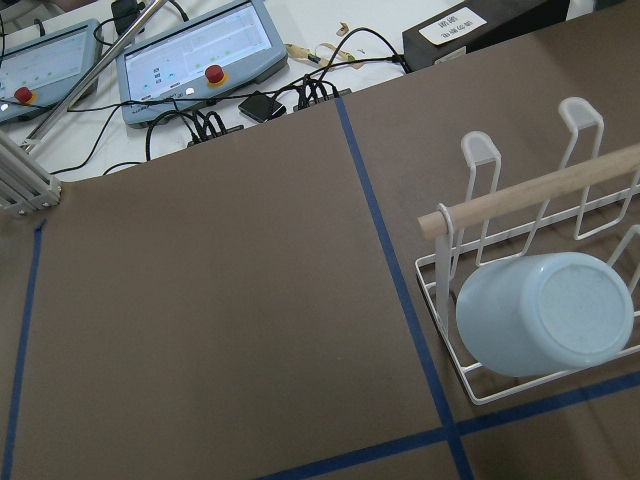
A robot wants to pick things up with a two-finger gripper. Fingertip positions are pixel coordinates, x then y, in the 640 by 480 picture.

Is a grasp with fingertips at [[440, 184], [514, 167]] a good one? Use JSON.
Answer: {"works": true}

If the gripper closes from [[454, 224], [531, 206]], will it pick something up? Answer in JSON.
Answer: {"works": false, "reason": "misses"}

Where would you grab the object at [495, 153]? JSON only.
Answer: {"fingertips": [[446, 185], [507, 169]]}

